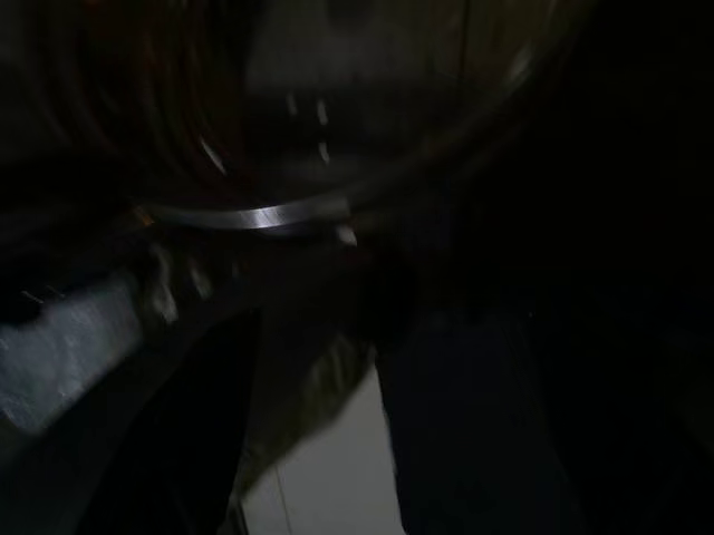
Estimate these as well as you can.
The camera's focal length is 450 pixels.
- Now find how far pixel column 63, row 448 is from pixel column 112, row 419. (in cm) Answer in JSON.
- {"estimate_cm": 1.8}
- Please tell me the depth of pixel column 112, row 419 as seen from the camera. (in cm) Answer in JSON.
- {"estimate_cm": 9.4}
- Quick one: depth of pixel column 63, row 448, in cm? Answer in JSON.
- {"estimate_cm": 9.9}
